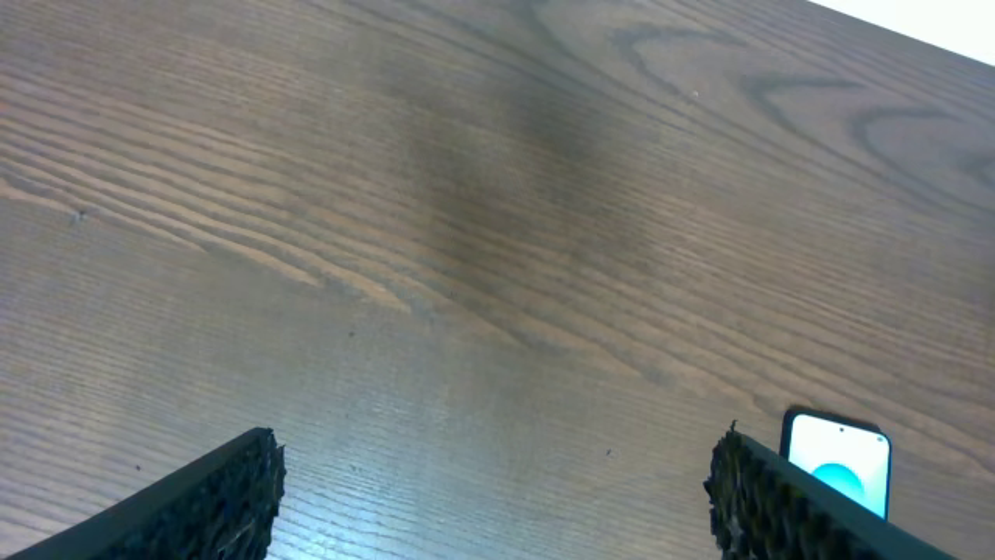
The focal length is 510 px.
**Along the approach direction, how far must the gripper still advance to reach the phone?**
187 millimetres

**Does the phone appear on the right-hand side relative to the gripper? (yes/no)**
Yes

